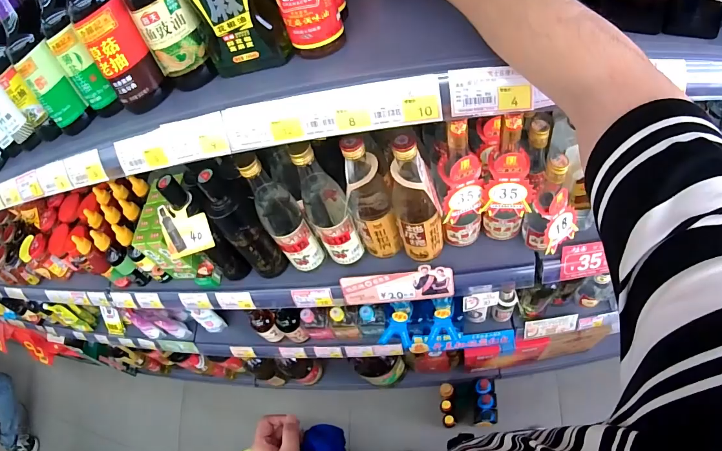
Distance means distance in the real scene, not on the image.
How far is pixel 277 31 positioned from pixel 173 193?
0.33 m

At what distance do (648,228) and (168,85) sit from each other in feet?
1.43

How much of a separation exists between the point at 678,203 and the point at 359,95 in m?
0.25

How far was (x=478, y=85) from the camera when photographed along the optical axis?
0.991ft

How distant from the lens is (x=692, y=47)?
254mm

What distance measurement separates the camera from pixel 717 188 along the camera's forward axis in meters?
0.12

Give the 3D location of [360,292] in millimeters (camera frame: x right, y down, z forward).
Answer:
(-2, 113, 661)

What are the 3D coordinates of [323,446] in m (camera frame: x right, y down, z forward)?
(-0.048, 0.264, 0.421)

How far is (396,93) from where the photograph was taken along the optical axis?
0.32m

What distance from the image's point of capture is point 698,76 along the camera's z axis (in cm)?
25.4

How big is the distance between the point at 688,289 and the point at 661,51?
27.7 cm

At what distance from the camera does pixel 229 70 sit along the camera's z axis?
0.36 m

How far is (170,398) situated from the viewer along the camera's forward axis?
1.52 m

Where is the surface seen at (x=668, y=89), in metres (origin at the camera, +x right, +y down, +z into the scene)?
(0.164, -0.071, 0.156)

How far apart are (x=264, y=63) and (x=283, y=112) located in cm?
6.5

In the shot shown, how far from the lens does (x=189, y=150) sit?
363 millimetres

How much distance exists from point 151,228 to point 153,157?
1.070ft

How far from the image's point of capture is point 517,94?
30.1 cm
